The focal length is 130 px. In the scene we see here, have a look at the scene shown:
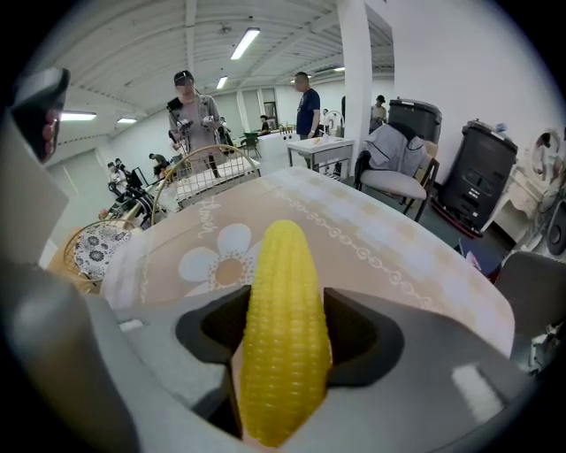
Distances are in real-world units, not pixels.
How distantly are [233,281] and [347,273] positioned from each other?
0.14 metres

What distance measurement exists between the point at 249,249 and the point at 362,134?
182.3 cm

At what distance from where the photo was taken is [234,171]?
983mm

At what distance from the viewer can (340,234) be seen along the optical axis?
0.19 metres

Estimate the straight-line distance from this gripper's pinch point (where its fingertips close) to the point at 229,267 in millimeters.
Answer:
96

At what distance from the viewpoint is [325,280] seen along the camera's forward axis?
5.65 inches

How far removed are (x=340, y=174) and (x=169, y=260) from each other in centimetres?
212.0

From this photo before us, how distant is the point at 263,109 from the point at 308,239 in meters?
6.46

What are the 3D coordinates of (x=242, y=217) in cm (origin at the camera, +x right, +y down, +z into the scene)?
(-8.4, -1.0, 24.8)

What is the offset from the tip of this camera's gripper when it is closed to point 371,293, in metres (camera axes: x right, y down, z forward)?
(0.102, 0.027, 0.017)

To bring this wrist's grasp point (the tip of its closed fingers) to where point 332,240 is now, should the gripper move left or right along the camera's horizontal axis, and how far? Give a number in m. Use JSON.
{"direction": "right", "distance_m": 0.074}

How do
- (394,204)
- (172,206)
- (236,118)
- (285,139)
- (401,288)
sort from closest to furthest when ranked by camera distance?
1. (401,288)
2. (394,204)
3. (172,206)
4. (285,139)
5. (236,118)

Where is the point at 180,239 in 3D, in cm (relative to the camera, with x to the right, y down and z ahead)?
(-20.9, 3.4, 22.1)

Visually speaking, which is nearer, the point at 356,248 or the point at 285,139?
the point at 356,248

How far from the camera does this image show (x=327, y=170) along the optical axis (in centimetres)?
230.0

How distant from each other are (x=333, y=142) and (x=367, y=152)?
703 millimetres

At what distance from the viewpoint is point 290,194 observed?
287 mm

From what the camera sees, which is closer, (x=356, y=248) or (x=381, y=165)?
(x=356, y=248)

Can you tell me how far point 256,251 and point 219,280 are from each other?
0.06 m

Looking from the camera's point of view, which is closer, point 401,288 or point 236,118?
point 401,288

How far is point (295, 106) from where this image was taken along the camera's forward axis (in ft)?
14.79

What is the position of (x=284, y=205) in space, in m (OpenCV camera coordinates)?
(-0.004, -0.032, 0.259)

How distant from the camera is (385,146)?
0.78 meters

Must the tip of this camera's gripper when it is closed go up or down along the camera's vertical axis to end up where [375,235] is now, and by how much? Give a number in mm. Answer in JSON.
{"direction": "up", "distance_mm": 32}

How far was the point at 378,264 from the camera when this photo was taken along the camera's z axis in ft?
0.48

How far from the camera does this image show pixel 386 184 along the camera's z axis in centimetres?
66.4

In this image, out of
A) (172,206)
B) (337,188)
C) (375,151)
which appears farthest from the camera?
(172,206)
